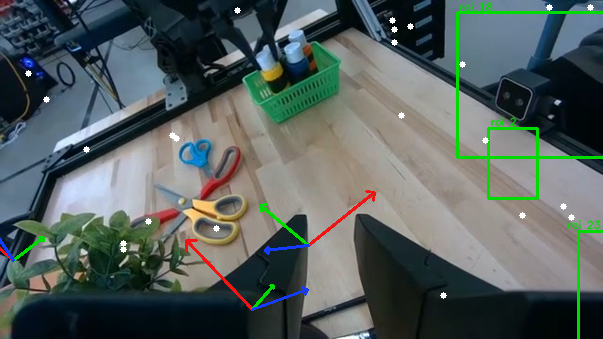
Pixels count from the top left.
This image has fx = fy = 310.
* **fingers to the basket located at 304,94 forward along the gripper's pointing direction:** 41.7 centimetres
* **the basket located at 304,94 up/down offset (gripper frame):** 0.4 centimetres up
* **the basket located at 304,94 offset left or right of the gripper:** 1.1 centimetres left
